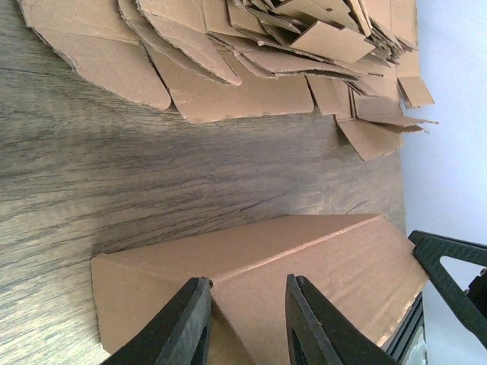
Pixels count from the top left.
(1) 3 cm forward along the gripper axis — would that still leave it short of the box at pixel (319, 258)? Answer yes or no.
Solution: yes
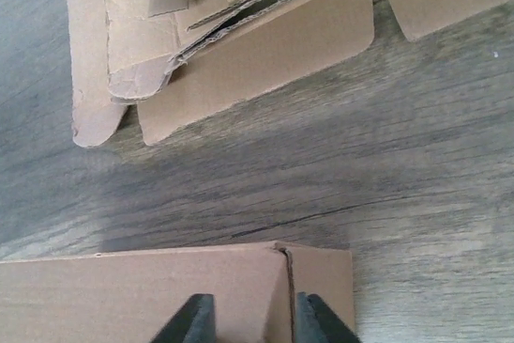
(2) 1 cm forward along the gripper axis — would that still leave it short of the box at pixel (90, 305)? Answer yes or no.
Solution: yes
